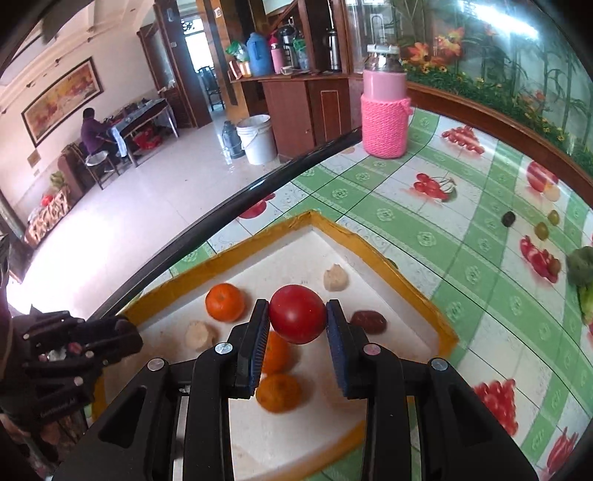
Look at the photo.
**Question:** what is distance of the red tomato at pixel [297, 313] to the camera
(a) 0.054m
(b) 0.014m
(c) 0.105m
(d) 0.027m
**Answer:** c

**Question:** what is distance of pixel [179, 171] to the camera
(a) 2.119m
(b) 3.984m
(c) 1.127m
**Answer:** a

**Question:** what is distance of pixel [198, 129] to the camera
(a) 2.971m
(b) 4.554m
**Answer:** a

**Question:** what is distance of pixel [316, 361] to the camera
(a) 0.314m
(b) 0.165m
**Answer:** b

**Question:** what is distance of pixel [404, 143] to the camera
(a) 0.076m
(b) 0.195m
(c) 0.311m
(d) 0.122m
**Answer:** c

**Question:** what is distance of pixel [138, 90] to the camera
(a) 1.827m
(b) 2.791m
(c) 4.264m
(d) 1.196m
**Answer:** b

